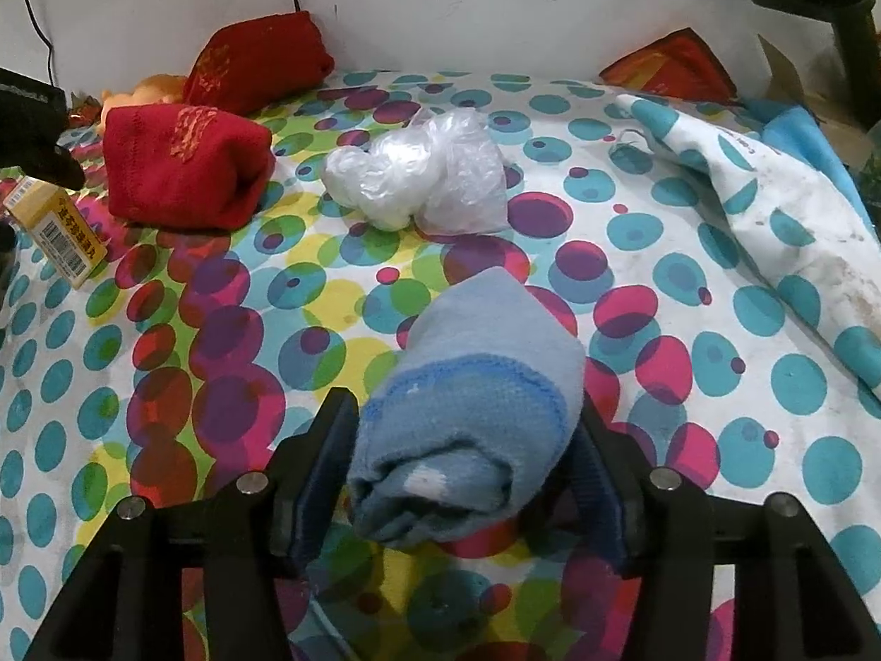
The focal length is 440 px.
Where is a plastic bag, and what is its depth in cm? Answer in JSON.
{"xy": [437, 169], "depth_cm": 15.2}
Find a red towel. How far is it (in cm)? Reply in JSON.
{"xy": [181, 165], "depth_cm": 16.8}
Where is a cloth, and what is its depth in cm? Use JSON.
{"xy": [460, 436], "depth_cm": 7.6}
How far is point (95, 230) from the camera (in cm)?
20.5
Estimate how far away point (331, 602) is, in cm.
9.3
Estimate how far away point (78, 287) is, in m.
0.175
